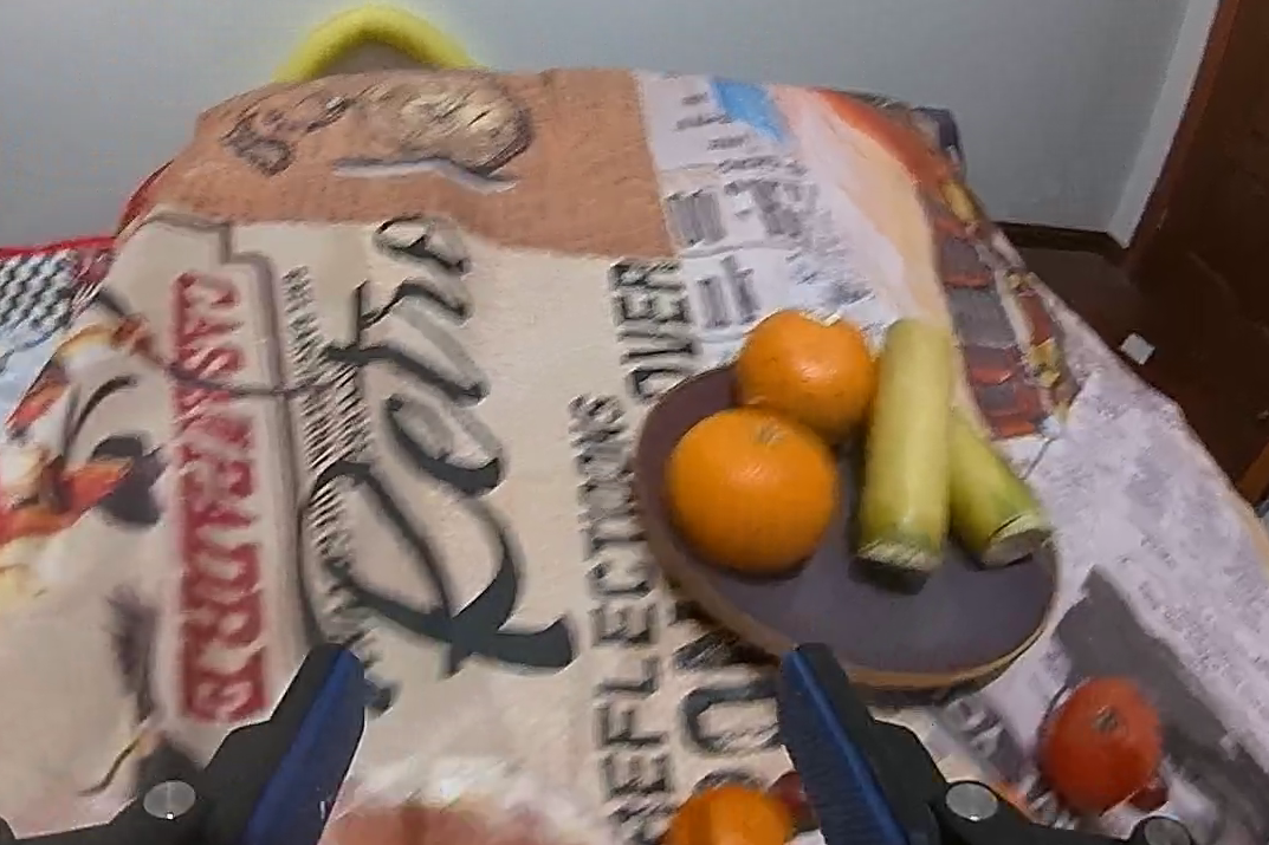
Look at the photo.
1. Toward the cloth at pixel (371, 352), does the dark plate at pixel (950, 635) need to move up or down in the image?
Up
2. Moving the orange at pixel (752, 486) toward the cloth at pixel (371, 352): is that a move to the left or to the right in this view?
Left
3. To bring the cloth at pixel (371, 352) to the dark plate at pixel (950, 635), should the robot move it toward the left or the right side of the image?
Right
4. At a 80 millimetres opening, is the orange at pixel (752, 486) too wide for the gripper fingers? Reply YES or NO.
NO
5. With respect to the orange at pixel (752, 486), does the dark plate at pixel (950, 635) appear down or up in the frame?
Down
